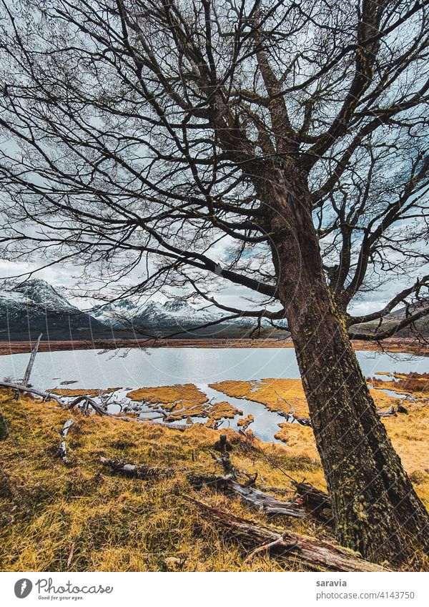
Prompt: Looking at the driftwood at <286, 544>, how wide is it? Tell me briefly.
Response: Somewhere near 0.23 metres.

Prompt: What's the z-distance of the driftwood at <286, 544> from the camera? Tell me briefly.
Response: It's about 1.95 metres away.

